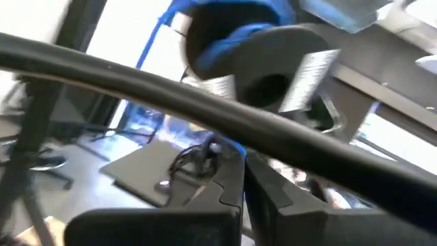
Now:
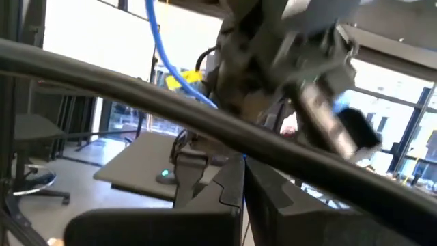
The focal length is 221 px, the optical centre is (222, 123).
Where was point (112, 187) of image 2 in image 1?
[114, 184]
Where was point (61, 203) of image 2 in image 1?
[63, 186]
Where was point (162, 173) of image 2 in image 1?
[161, 182]
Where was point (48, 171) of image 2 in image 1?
[61, 154]
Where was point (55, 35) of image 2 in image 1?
[103, 36]
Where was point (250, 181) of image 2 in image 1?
on the gripper
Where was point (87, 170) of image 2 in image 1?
[95, 162]
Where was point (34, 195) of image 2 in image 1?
[43, 173]
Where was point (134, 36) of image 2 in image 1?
[171, 49]
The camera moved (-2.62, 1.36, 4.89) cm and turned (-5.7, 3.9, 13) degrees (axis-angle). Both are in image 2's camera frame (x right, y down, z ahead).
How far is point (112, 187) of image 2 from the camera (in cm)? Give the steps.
Match in image 1: (114, 184)
Lens distortion: small
Without the rotation = (114, 184) rotated by (5.7, -3.9, -13) degrees = (113, 187)
Parallax in x = 113 - 112 = 1 px, too small to triangulate
Depth ≈ 79.2 cm
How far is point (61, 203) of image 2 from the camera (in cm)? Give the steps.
Match in image 1: (63, 186)
Lens distortion: small
Without the rotation = (63, 186) rotated by (5.7, -3.9, -13) degrees = (61, 202)
Parallax in y = 202 - 203 = -1 px, too small to triangulate
Depth ≈ 179.2 cm
